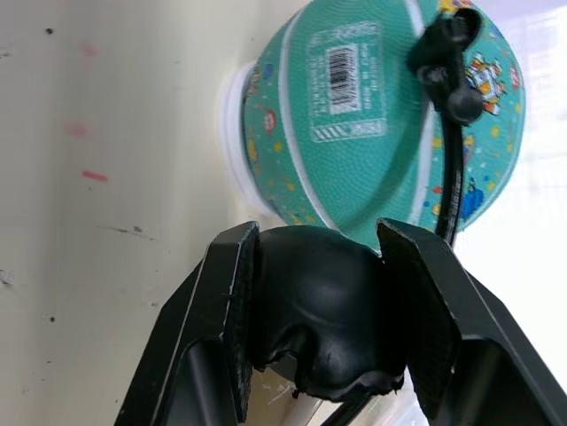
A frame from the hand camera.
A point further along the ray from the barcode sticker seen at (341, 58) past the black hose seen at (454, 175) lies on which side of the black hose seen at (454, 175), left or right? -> right
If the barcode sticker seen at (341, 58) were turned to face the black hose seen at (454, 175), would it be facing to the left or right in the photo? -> right
